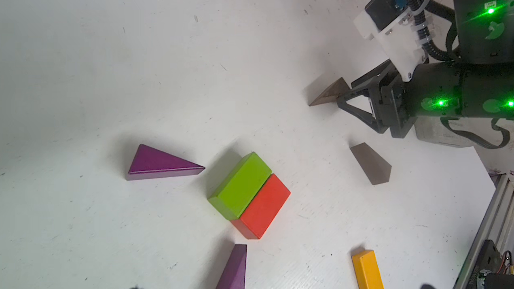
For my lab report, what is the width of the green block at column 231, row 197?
0.032 m.
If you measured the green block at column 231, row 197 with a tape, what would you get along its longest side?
0.064 m.
